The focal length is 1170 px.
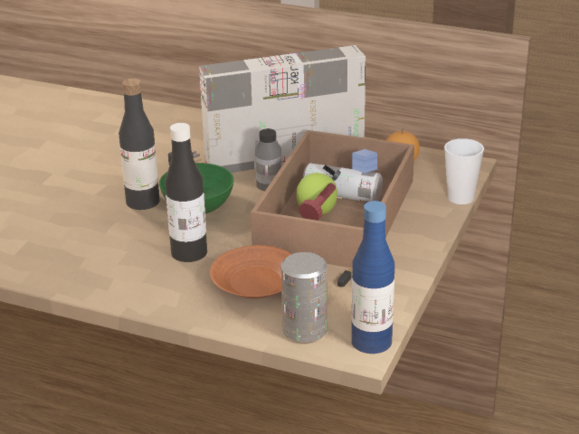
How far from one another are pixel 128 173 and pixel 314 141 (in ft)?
1.144

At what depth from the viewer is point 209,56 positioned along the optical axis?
8.207 feet

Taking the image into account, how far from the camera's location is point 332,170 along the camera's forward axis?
6.636 ft

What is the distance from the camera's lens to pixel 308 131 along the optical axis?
212.7cm

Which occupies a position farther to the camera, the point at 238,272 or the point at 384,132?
the point at 384,132

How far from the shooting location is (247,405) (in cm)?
275.5

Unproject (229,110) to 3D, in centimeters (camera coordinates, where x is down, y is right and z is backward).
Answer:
(-18.9, -10.7, -208.8)

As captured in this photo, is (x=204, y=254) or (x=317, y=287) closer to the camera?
(x=317, y=287)

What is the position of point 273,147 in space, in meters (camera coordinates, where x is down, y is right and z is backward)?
(-0.121, -0.028, -2.058)

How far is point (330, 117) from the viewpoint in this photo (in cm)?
215.4

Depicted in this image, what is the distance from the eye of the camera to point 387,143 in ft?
6.840

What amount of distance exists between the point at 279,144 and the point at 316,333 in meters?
0.477

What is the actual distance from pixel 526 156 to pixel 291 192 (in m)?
1.852

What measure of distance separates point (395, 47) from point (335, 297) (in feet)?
2.291

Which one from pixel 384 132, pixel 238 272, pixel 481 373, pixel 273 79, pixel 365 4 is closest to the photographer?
pixel 238 272

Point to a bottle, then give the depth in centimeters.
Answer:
(185, 200), 184.4 centimeters

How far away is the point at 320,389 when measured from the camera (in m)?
2.801

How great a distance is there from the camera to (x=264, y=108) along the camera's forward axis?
82.87 inches
